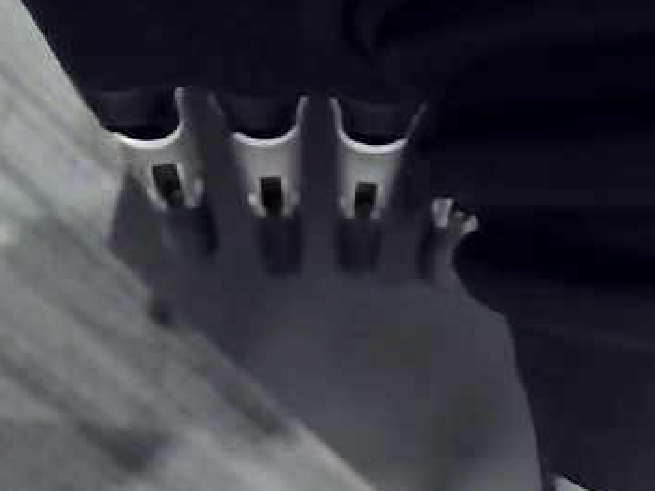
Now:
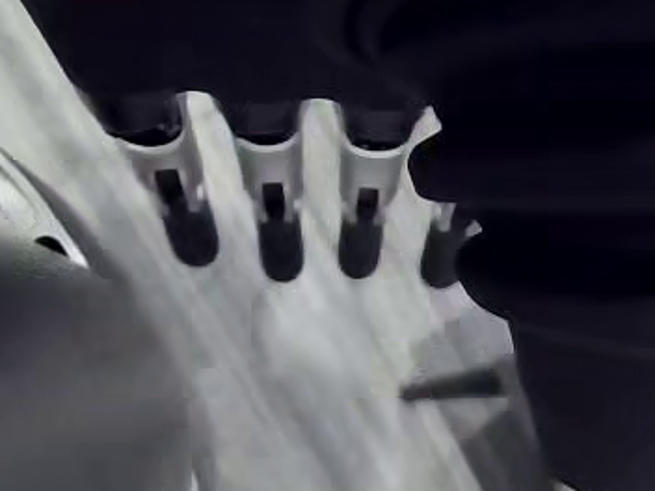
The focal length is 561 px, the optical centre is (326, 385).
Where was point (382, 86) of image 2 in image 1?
on the gripper
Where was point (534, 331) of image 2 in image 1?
on the gripper
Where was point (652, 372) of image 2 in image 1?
on the gripper
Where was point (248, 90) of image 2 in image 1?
on the gripper
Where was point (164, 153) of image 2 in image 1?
on the gripper
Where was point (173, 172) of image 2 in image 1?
on the gripper
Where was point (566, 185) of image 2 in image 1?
on the gripper
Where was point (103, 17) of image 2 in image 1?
on the gripper
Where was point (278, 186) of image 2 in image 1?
on the gripper
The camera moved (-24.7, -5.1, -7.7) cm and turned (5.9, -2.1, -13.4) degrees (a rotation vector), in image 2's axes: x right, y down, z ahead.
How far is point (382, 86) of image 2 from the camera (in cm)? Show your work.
Match in image 1: it moves with the camera, so can't triangulate
Depth by eye ≈ 8.2 cm
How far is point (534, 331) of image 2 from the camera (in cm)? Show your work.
Match in image 1: it moves with the camera, so can't triangulate
Depth by eye ≈ 8.0 cm
